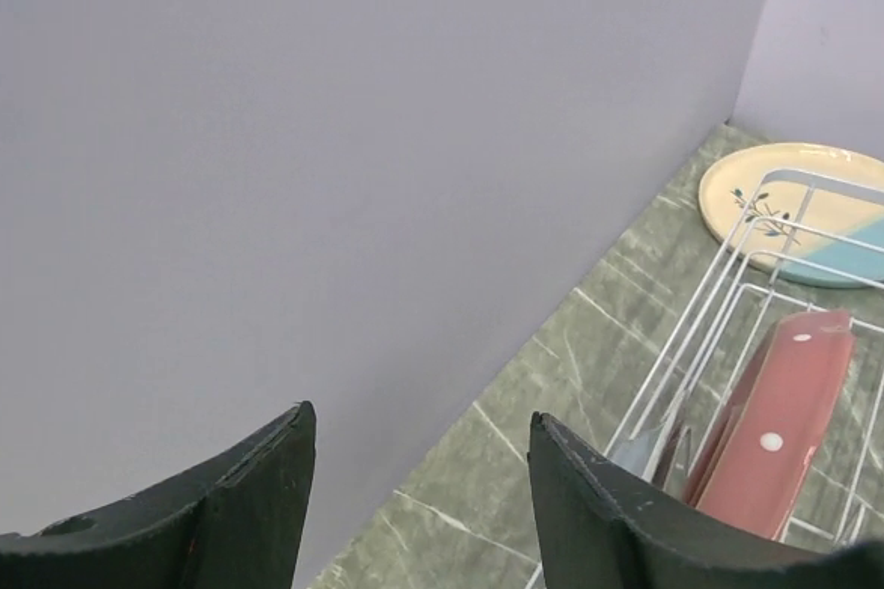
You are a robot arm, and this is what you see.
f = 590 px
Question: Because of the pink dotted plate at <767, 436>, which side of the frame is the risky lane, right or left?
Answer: Right.

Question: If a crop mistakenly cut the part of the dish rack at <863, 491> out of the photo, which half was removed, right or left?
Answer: Right.

